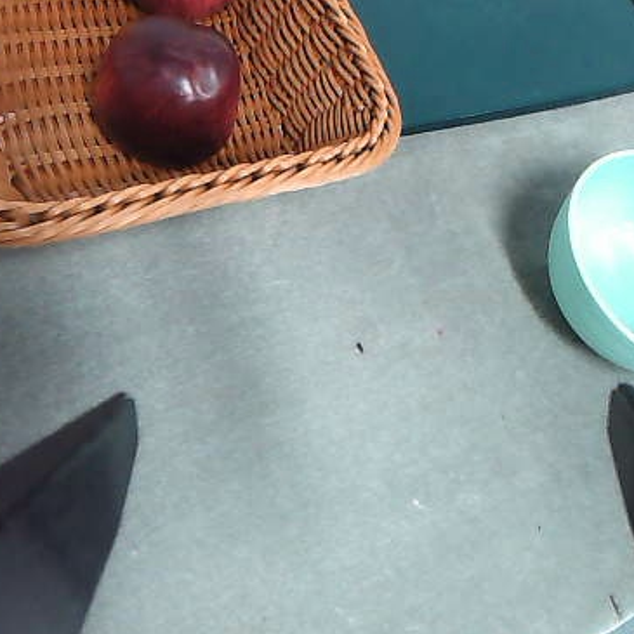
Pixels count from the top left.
Input: Tell me the width of the plum in the real world. No need to be exact.
Output: I'd put it at 0.06 metres.
Input: depth from camera for the wicker basket
No need to be exact.
Output: Looks like 0.38 metres.
Input: What's the spatial distance between the counter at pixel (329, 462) and the wicker basket at pixel (329, 80)? No need to be exact.
Output: 0.18 metres or so.
